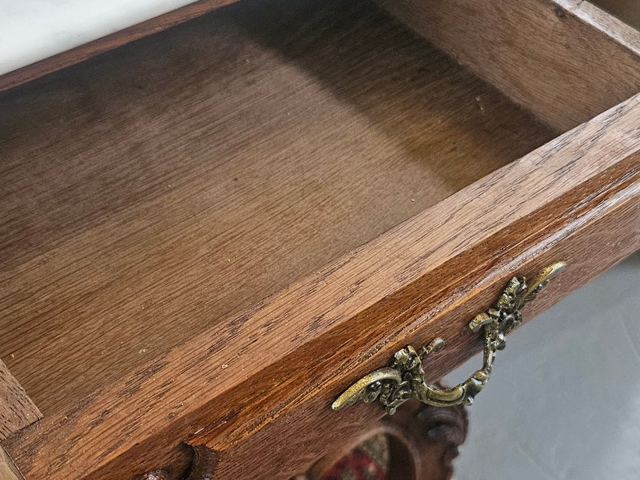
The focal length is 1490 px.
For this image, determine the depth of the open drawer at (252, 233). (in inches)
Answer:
Approximately 31.9 in.
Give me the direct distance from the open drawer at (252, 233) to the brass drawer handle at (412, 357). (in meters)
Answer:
Approximately 0.131 m.
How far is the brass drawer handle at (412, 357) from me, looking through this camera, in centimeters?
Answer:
Approximately 72.5 cm.
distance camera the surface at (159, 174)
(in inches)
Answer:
Approximately 33.0 in.
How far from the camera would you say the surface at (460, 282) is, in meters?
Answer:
Approximately 0.718 m.
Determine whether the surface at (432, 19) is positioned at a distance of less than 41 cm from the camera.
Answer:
Nope.
